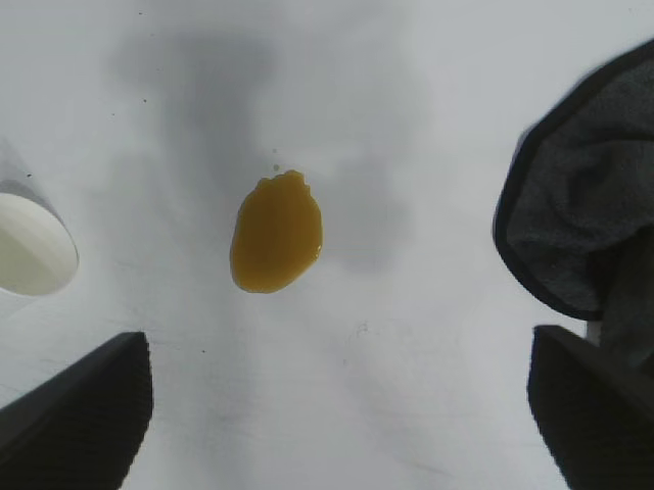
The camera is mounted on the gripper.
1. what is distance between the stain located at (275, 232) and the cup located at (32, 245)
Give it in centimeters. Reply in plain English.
A straight line from the stain located at (275, 232) to the cup located at (32, 245) would be 17.4 centimeters long.
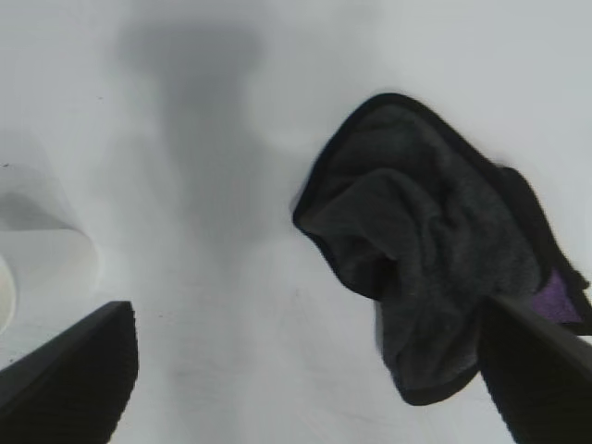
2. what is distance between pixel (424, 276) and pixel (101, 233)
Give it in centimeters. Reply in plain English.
A straight line from pixel (424, 276) to pixel (101, 233) would be 22.9 centimeters long.
